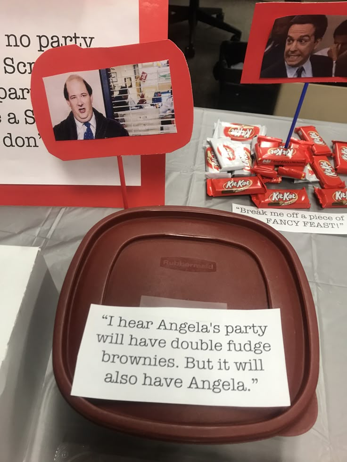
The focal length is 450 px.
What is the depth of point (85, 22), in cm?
42.5
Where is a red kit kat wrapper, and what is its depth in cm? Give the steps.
Pixel: (282, 199)
Edges: (251, 199), (309, 199)
Span in pixels = 309 - 251 = 58 px
Real span: about 7.0 cm
Depth = focal length * real span / span in pixels = 450 * 7.0 / 58 = 54.3 cm
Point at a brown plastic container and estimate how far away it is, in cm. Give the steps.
Pixel: (222, 280)
Edges: (81, 244), (315, 385)
Span in pixels = sqrt((315 - 81)^2 + (385 - 244)^2) = 273 px
Real span: about 24.9 cm
Depth = focal length * real span / span in pixels = 450 * 24.9 / 273 = 41.0 cm
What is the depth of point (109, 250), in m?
0.426
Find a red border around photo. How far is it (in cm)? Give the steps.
Pixel: (106, 61)
Edges: (31, 96), (192, 101)
Span in pixels = sqrt((192 - 31)^2 + (101 - 96)^2) = 161 px
Real span: about 15.0 cm
Depth = focal length * real span / span in pixels = 450 * 15.0 / 161 = 41.9 cm
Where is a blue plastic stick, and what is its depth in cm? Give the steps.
Pixel: (296, 113)
Edges: (285, 147), (307, 82)
Span in pixels = sqrt((307 - 285)^2 + (147 - 82)^2) = 69 px
Real span: about 8.2 cm
Depth = focal length * real span / span in pixels = 450 * 8.2 / 69 = 53.5 cm
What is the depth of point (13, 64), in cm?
44.0
